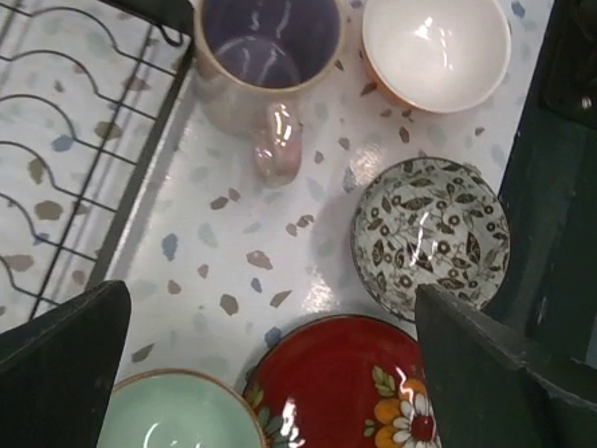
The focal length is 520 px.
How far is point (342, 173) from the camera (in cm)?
41.5
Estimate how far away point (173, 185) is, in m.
0.389
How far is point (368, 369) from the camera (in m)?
0.392
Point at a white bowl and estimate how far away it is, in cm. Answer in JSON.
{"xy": [435, 27], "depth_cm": 43.9}
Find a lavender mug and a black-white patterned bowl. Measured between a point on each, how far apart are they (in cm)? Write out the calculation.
Lavender mug: at (268, 12), depth ≈ 34.9 cm
Black-white patterned bowl: at (429, 224), depth ≈ 41.1 cm
Offset across the image ≈ 18.9 cm
Depth offset = 41.1 − 34.9 = 6.2 cm
Straight-line distance = √(offset across the image² + depth offset²) = √(18.9² + 6.2²) = 19.9 cm
